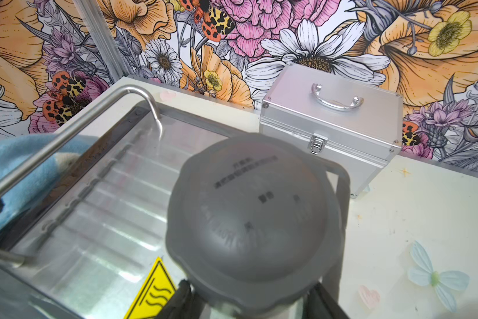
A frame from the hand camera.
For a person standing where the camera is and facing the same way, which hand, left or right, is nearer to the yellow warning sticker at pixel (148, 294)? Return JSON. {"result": "left"}
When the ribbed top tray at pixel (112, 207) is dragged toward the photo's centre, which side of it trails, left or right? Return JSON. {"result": "left"}
